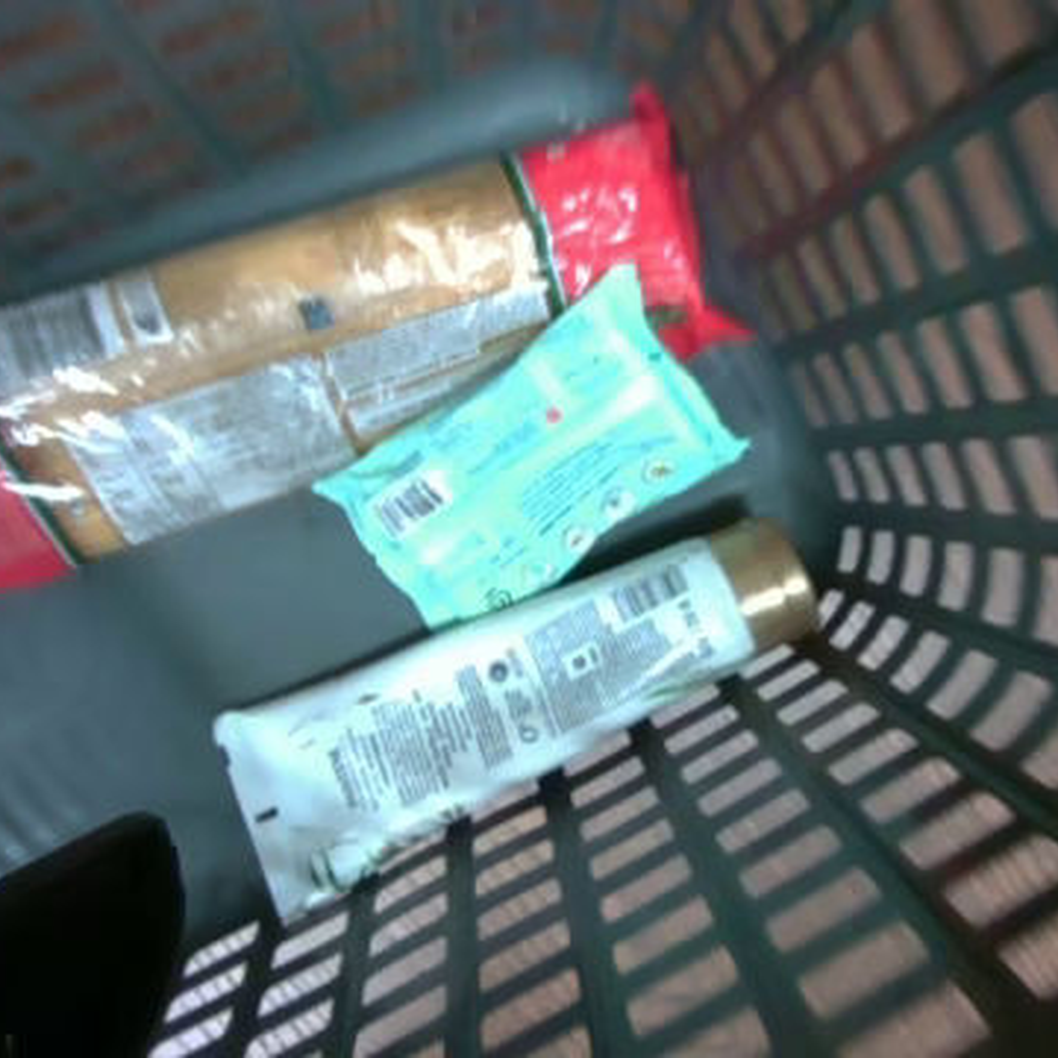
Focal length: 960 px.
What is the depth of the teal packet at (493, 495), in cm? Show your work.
True span ≈ 12.3 cm
Edge pixels: (390, 571), (675, 364)
Span in pixels = √((675 − 390)² + (571 − 364)²) = 352 px
Distance = focal length × true span / span in pixels = 960 × 12.3 / 352 = 33.5 cm
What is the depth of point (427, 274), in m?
0.310
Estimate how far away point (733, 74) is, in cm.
28.1
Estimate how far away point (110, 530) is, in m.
0.312
